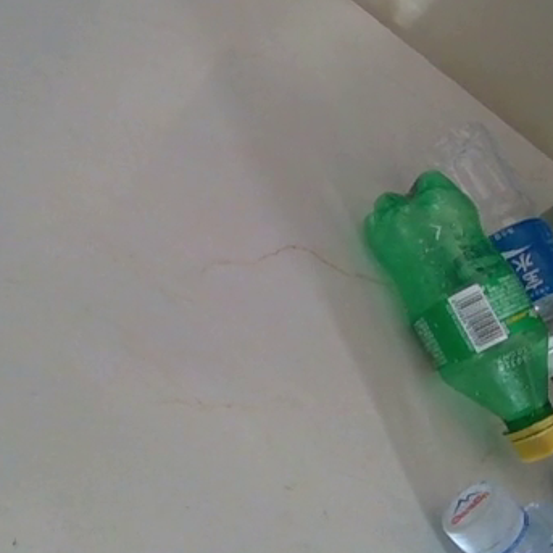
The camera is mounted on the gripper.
If you pan a magnifier downward starting at the photo's top edge, which of the blue label at (529, 247) or the yellow cap at (548, 436) does it pass over first?
the blue label
Should a planner that only sees the left half of the picture be able to grasp the blue label at (529, 247)?
no
Looking at a transparency of this image from its reverse side, is the blue label at (529, 247) to the right or left?
left
To centre the green bottle at (473, 318) in the photo, should the green bottle at (473, 318) be slid left or right, as seen from the camera?
left
If this image were rotated 180 degrees, which side of the gripper would the yellow cap at (548, 436) be on, left or right?
left
Trimming one side off the image so that the yellow cap at (548, 436) stays in, which side goes, the right or left?
left
